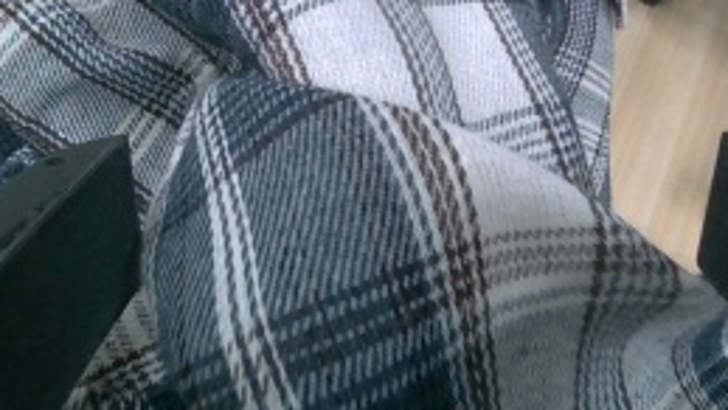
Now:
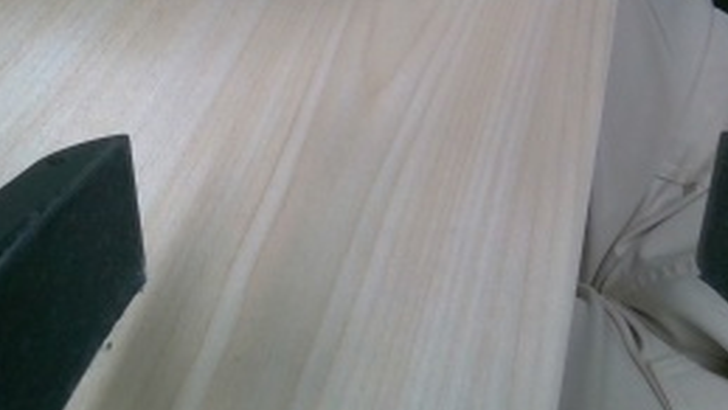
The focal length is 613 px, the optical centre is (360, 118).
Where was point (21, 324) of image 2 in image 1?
on the gripper
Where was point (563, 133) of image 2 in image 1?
out of view
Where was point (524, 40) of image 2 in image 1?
out of view
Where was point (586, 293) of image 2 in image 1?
out of view
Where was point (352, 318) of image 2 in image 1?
out of view
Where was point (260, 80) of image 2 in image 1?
out of view
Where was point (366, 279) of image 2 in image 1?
out of view
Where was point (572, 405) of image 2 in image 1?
out of view
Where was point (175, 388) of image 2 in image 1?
out of view
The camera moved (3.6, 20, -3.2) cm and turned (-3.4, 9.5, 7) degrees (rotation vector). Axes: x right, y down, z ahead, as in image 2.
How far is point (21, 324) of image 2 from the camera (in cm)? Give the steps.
Match in image 1: it moves with the camera, so can't triangulate
Depth by eye ≈ 6.3 cm
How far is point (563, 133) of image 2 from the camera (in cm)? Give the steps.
Match in image 1: out of view, so can't triangulate
Depth by eye ≈ 18.8 cm
